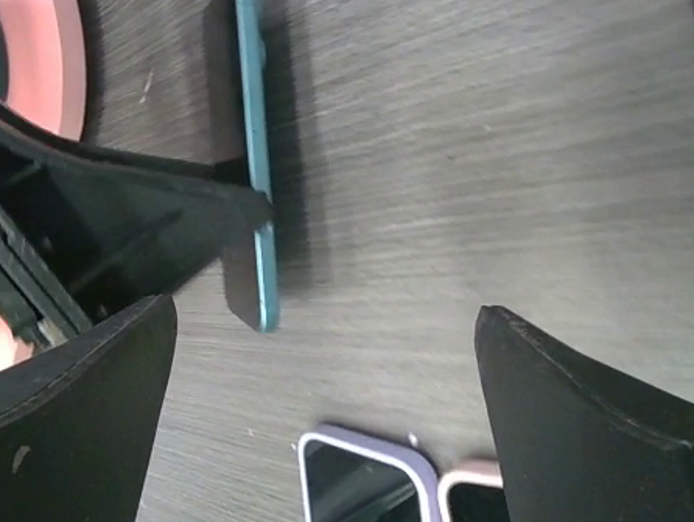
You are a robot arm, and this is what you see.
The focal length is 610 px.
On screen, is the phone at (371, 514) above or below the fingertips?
below
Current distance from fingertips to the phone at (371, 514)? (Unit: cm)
15.5
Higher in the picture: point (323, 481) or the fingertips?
the fingertips
